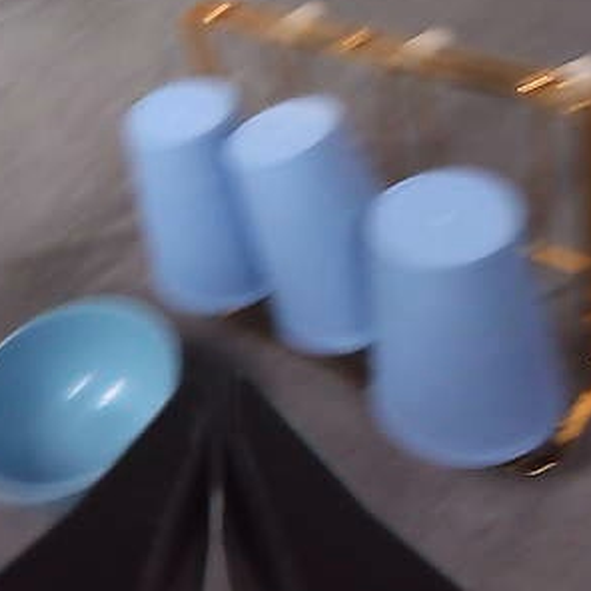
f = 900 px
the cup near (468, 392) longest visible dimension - 0.13 metres
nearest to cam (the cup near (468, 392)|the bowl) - the cup
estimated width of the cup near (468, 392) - 0.07 metres
